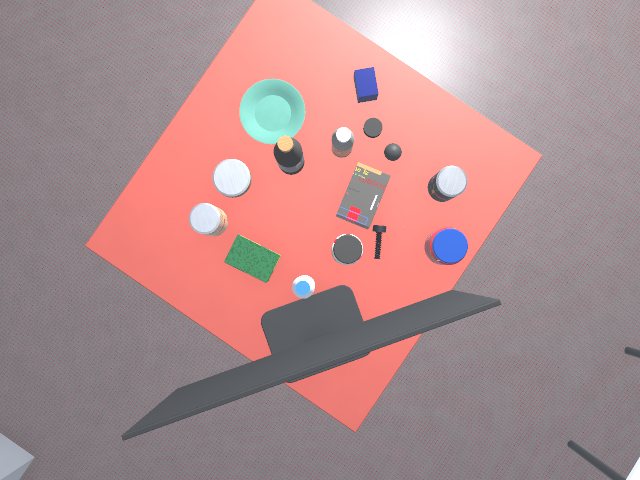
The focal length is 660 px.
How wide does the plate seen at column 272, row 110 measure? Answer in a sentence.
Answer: From the image, the width of the plate seen at column 272, row 110 is estimated at 0.15m.
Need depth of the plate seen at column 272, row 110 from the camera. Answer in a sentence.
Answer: Looking through the camera, the plate seen at column 272, row 110 is about 1.50m away.
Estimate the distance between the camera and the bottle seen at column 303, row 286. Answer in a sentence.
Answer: The camera is separated from the bottle seen at column 303, row 286 by 1.37m.
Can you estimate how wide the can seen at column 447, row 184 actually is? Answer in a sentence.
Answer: The can seen at column 447, row 184 is approximately 0.06m in width.
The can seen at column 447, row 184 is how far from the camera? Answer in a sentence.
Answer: The depth of the can seen at column 447, row 184 is 1.38m.
